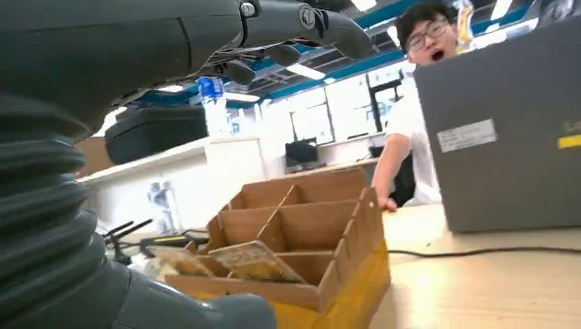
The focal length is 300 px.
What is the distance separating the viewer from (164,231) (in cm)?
101.3

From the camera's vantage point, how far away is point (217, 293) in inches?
10.75
